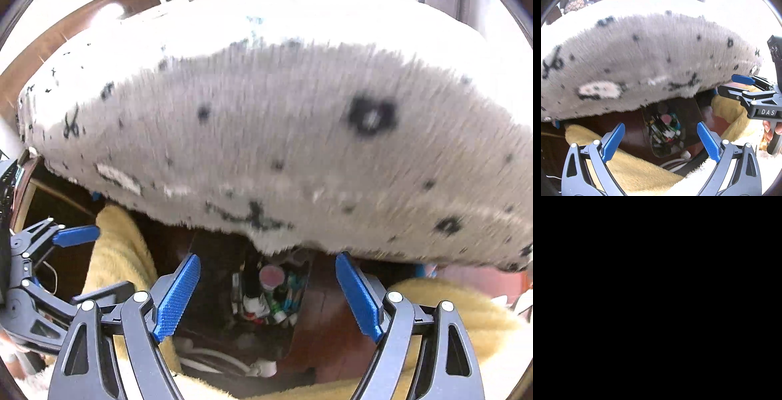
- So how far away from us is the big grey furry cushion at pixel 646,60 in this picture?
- 5.1 inches
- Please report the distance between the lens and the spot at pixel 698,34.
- 4.7 inches
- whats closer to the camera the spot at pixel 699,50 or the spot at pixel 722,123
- the spot at pixel 699,50
